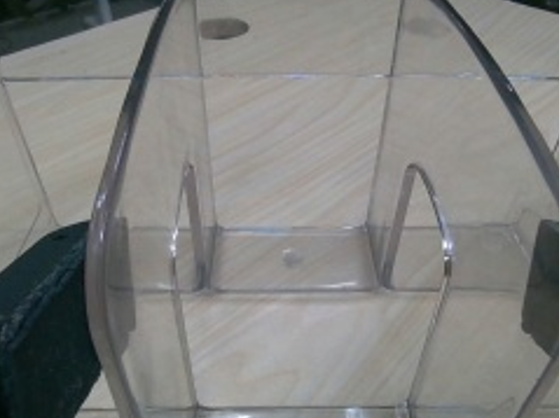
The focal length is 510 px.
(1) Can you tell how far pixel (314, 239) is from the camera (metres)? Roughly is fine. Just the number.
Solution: 0.25
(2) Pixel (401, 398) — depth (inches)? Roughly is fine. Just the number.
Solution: 8
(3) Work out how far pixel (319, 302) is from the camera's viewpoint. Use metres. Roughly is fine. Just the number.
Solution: 0.23
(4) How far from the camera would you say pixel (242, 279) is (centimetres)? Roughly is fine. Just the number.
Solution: 24
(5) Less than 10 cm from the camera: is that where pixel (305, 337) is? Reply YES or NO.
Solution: NO
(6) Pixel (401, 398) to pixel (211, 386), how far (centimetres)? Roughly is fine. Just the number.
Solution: 7
